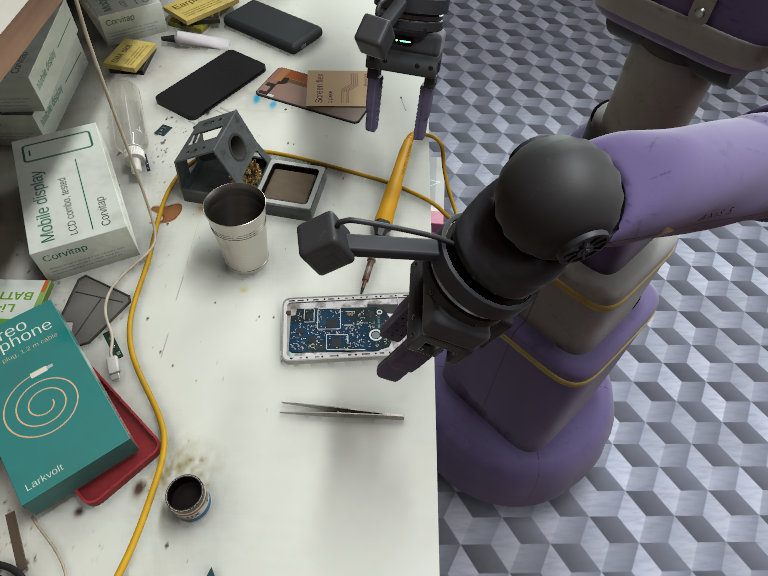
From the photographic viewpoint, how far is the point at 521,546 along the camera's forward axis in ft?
3.87

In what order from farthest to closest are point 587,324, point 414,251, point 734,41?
point 587,324 → point 734,41 → point 414,251

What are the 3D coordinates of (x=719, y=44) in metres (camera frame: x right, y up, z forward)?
(0.297, 0.215, 0.501)

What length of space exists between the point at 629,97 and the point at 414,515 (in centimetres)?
49.3

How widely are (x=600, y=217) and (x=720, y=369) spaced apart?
4.693ft

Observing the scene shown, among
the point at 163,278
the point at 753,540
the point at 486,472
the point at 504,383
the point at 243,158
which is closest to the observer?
the point at 163,278

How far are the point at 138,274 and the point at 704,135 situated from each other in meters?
0.54

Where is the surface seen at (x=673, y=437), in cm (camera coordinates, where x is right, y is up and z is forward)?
(68.4, -35.3, 133.8)

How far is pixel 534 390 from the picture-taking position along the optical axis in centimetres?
93.6

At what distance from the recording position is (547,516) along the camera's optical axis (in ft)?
4.00

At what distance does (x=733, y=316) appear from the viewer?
155.7 cm

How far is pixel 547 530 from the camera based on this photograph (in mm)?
1201

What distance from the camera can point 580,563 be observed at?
116.4 cm

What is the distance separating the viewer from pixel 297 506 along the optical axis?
0.48 meters

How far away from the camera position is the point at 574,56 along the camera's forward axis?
2315 millimetres

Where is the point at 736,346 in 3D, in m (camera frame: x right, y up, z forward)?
(0.933, -0.155, 1.498)

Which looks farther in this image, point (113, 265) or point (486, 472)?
point (486, 472)

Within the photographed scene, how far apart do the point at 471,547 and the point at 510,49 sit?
6.352 feet

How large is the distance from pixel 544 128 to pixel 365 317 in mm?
1664

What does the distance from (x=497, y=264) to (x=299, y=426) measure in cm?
29.4

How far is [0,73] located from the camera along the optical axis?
369 mm

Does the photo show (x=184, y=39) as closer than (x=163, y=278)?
No

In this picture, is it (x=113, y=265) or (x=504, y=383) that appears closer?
(x=113, y=265)
